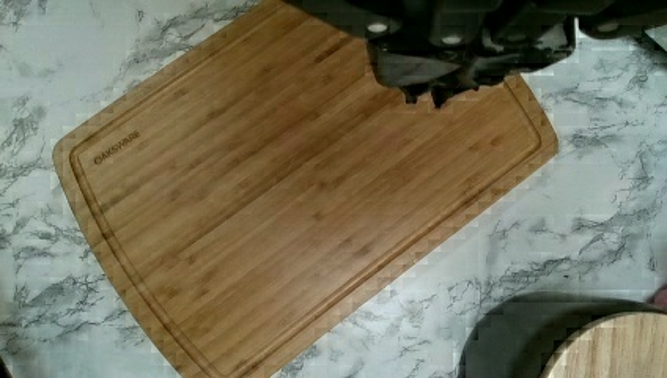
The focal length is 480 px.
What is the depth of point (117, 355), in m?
0.439
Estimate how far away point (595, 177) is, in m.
0.470
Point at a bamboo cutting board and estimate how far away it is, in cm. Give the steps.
Pixel: (299, 196)
Opposite edges: (214, 33), (387, 283)
Size in the image = √((387 − 214)² + (283 − 33)²) = 304 px
Actual size ≈ 29.6 cm
Depth = focal length × actual size / size in the image = 480 × 29.6 / 304 = 46.7 cm
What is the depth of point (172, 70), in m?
0.480
